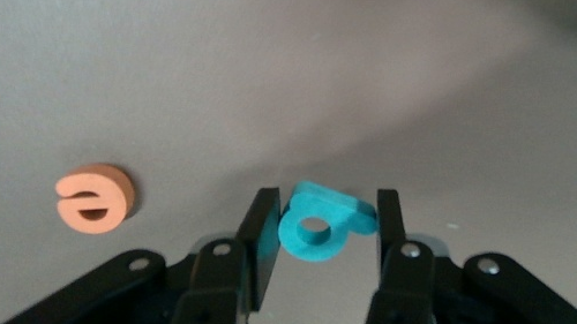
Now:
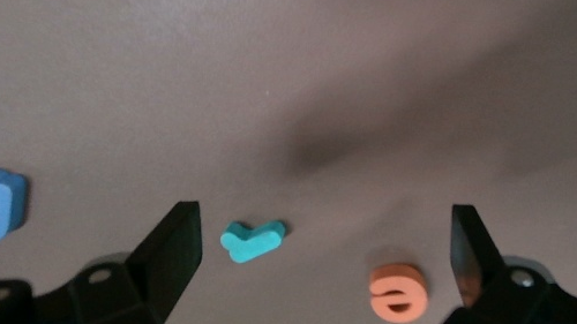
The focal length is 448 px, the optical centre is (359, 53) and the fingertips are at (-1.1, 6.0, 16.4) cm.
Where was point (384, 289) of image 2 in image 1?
[75, 190]
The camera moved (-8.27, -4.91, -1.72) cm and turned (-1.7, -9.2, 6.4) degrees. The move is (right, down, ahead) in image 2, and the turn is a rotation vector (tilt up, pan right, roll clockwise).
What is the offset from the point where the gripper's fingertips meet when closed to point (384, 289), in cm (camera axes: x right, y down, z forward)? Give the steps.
Match in image 1: (75, 190)
Lens distortion: small
With the camera's turn undone = (75, 190) rotated by (1.7, 9.2, -6.4) degrees = (183, 190)
Parallax in x = 183 - 384 = -201 px
Pixels from centre = 183 - 359 = -176 px
Depth = (focal length * move right - pixels from centre * move ahead) / parallax = (448 * (-8.27) - (-176) * (-1.72)) / (-201) = (-3704.96 - 302.72) / (-201) = -4007.68 / (-201) = 19.9 cm
Right of the camera = (x - centre x) * depth / focal length = (384 - 359) * 19.9 / 448 = 1.1 cm
Down from the camera = (y - centre y) * depth / focal length = (289 - 53) * 19.9 / 448 = 10.5 cm
Offset = (right, down, depth) - fingertips = (1.1, 10.5, 19.9) - (-1.1, 6.0, 16.4) = (2.2, 4.5, 3.5) cm
Between the fingers? no
